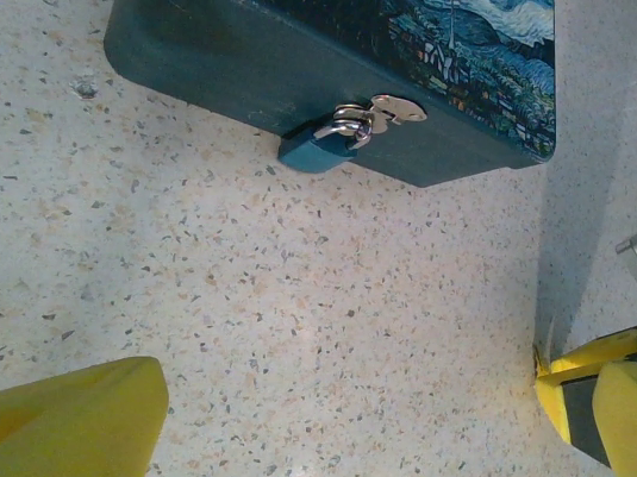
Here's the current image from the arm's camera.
I need the distance between the fingertips and the starry-night painting at (x=448, y=6).
A) 5.0 cm
B) 3.0 cm
C) 13.7 cm
D) 8.3 cm
Answer: C)
